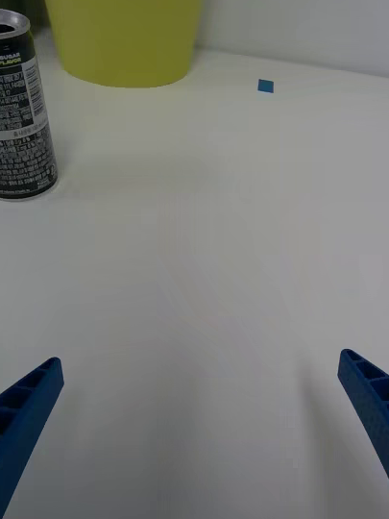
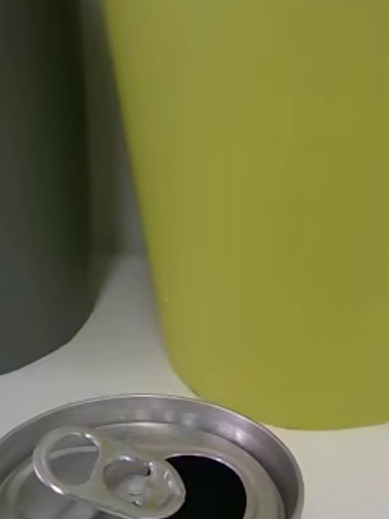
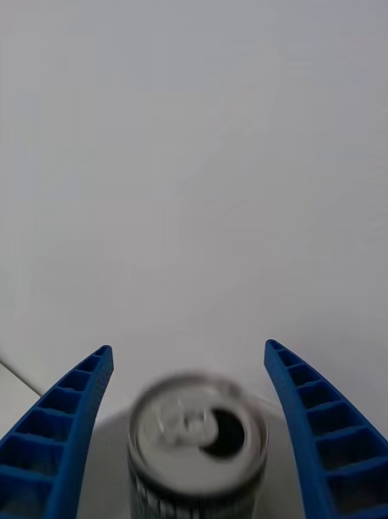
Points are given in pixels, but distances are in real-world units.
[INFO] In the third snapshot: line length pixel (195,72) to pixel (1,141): 22.9 cm
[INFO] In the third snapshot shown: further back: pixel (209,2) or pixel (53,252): pixel (53,252)
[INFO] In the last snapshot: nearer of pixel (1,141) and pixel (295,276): pixel (295,276)
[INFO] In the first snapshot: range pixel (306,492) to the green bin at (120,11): 40.3 cm
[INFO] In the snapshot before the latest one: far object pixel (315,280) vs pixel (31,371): pixel (31,371)
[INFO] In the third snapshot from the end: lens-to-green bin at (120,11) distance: 35.2 cm
